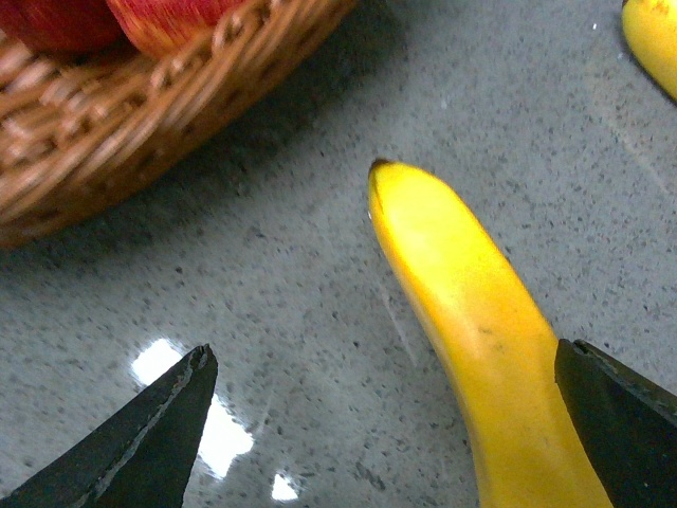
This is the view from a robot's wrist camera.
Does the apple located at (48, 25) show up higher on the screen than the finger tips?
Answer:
Yes
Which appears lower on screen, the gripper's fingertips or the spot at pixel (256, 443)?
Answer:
The spot at pixel (256, 443)
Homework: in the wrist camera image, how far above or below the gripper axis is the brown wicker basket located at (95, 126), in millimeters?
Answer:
Up by 45 millimeters
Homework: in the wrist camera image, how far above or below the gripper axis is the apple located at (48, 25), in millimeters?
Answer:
Up by 67 millimeters
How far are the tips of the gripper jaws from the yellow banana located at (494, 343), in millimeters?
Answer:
45 millimeters
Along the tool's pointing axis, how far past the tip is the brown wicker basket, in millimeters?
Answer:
35 millimeters
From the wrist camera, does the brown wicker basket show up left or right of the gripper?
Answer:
Left
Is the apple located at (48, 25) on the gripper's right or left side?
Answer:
Left
